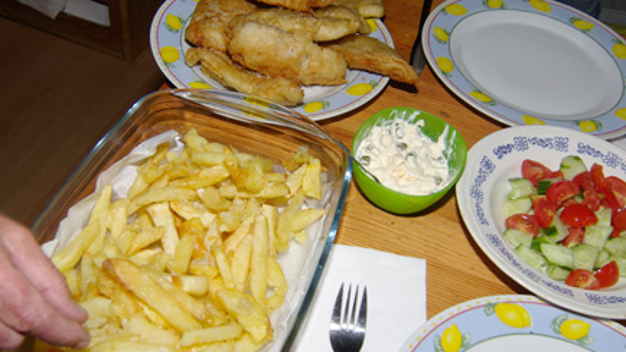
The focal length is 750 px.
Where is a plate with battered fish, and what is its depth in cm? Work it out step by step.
Pixel: (274, 41)
Edges: (153, 23), (407, 64)
Span in pixels = sqrt((407 - 153)^2 + (64 - 23)^2) = 257 px
Actual span ≈ 26.5 cm
Depth = focal length * actual span / span in pixels = 750 * 26.5 / 257 = 77.3 cm
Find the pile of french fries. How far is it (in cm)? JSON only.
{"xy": [178, 286], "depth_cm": 55.8}
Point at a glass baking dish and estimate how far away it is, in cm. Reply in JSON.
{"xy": [300, 295], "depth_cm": 57.7}
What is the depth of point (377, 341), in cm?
60.7
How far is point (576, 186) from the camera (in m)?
0.681
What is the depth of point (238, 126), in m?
0.686
